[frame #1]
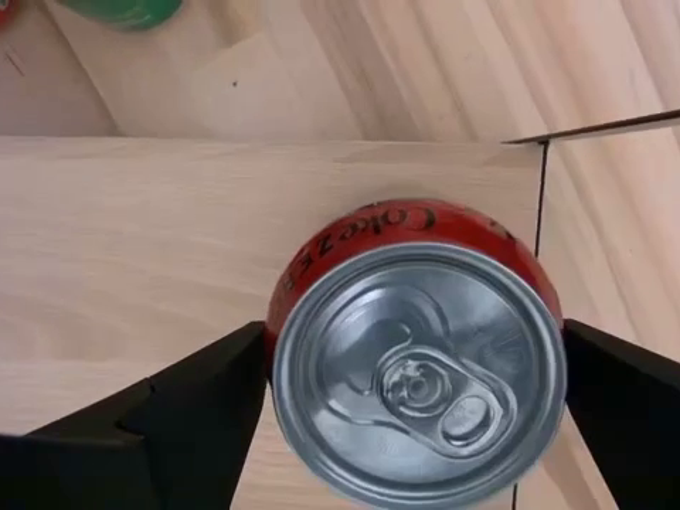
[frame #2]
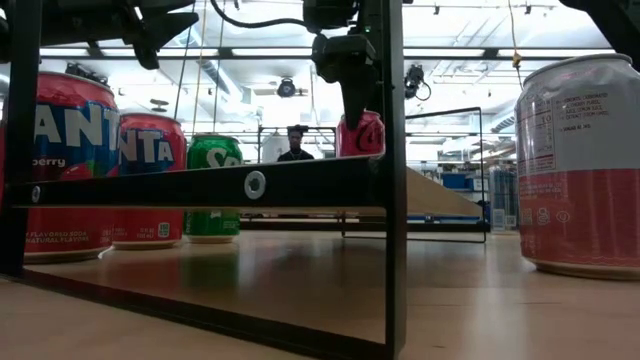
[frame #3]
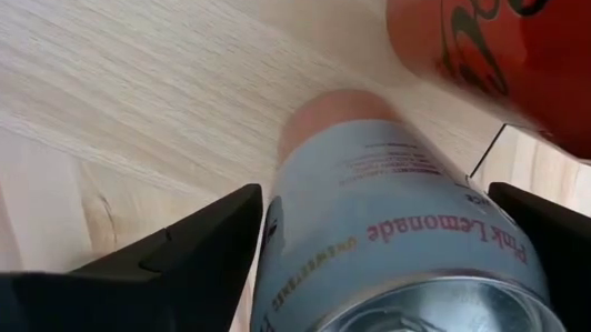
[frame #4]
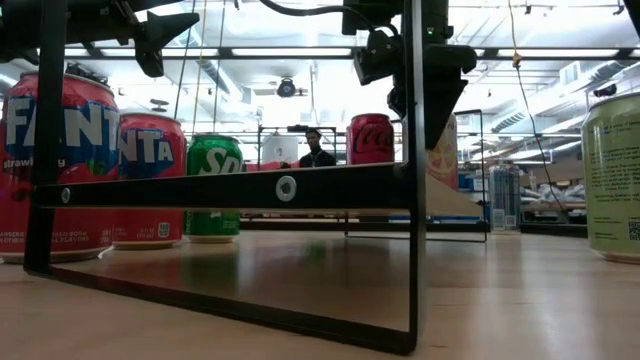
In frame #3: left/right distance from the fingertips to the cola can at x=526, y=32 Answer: 2.3cm to the right.
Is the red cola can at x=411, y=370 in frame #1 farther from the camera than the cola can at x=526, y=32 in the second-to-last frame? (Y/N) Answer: Y.
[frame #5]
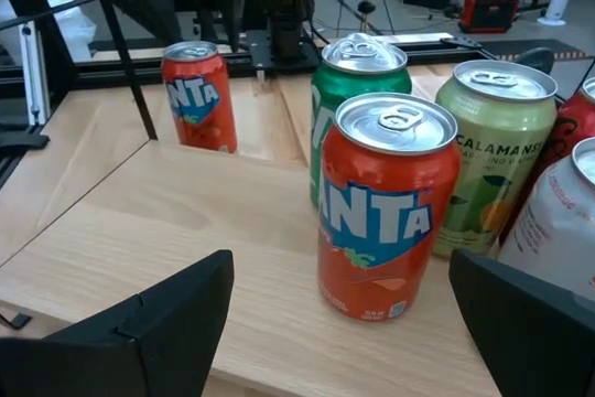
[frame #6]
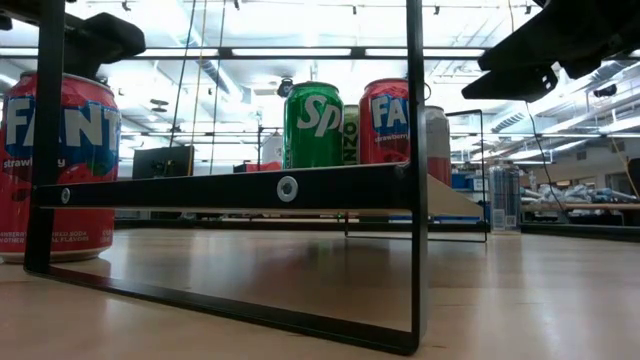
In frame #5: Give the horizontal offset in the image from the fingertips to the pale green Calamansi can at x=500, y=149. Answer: 8.6cm to the right.
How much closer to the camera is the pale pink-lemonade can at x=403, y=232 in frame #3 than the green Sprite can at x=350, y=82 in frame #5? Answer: 14.0cm.
